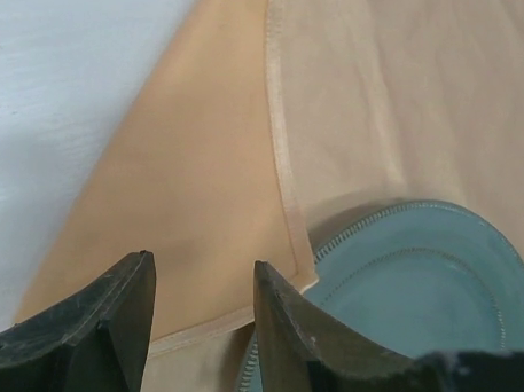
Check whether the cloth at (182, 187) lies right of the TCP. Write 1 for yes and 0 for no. 0
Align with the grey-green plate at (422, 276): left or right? Right.
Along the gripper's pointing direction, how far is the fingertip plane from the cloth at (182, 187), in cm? 5.7 centimetres.
